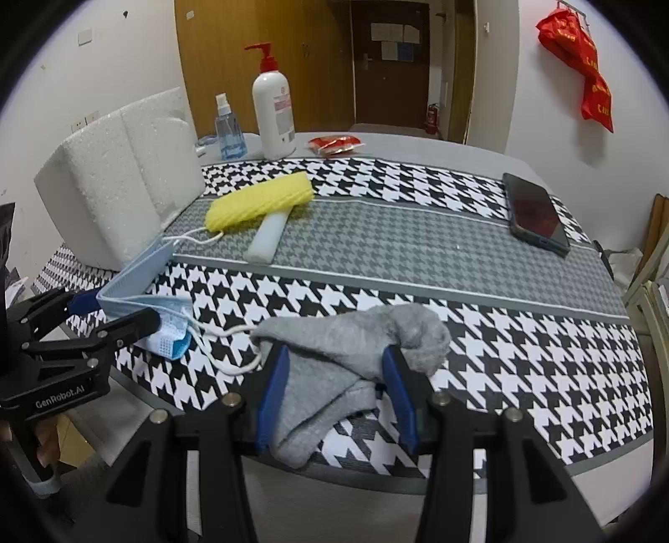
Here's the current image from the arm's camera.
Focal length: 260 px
Give the depth of the spot at pixel (416, 226) relative to the camera. Tell me briefly.
Answer:
It's roughly 22.3cm from the lens.
Need to know the nearer one: the spot at pixel (402, 78) or the spot at pixel (169, 372). Tell me briefly.
Answer:
The spot at pixel (169, 372) is closer to the camera.
From the camera, how far is the spot at pixel (355, 160)? Tell me briefly.
Answer:
About 33.4cm from the camera.
Of the spot at pixel (323, 445) and the spot at pixel (384, 252), which has the smaller depth? Tell me briefly.
Answer:
The spot at pixel (323, 445) is closer.
